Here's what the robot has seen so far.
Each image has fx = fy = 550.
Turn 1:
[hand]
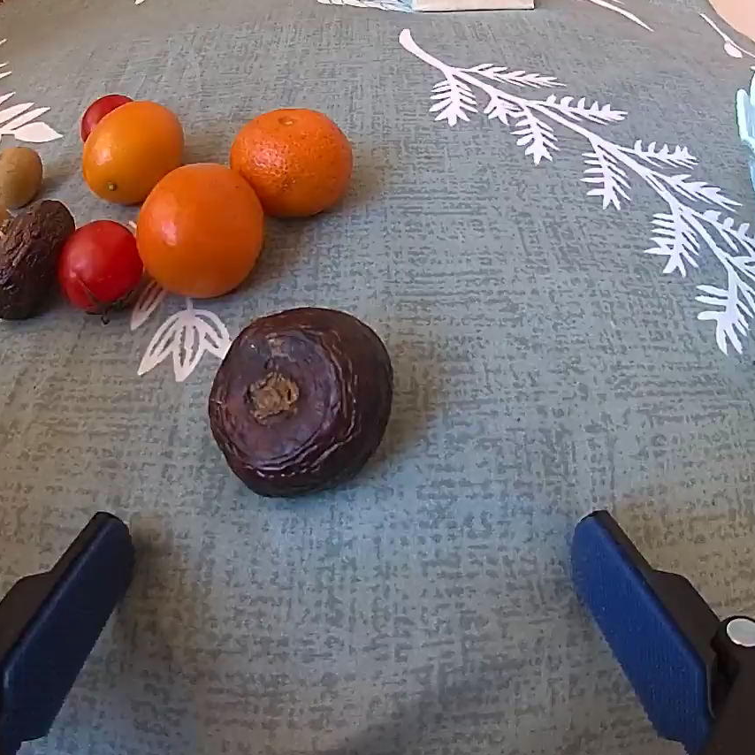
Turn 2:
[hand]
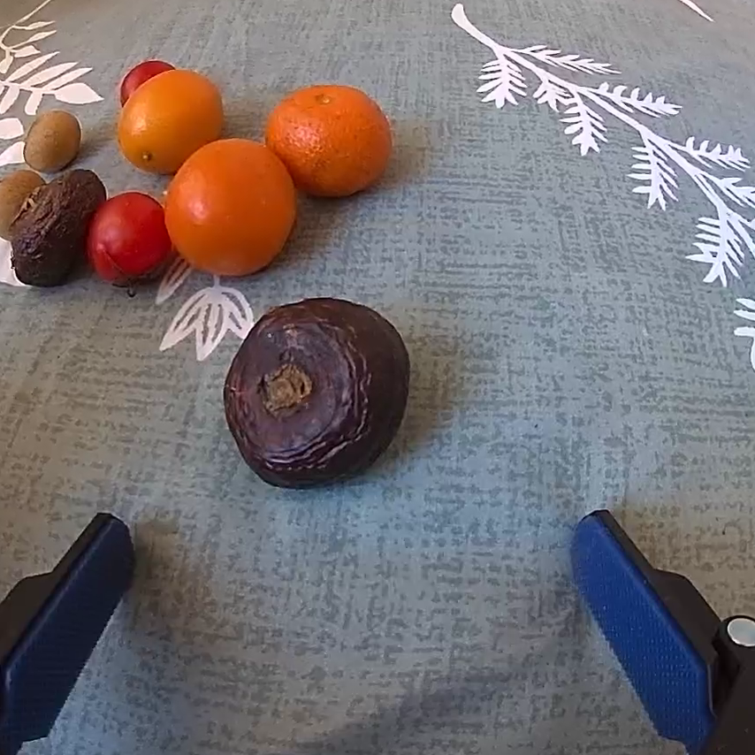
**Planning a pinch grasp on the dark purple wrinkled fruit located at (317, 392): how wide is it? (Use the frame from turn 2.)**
~40 mm

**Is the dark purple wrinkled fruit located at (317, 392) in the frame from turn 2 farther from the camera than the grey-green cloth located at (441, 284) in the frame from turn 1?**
No

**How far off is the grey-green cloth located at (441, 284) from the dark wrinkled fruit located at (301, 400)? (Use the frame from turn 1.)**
~65 mm

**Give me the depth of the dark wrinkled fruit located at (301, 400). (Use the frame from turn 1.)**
~107 mm

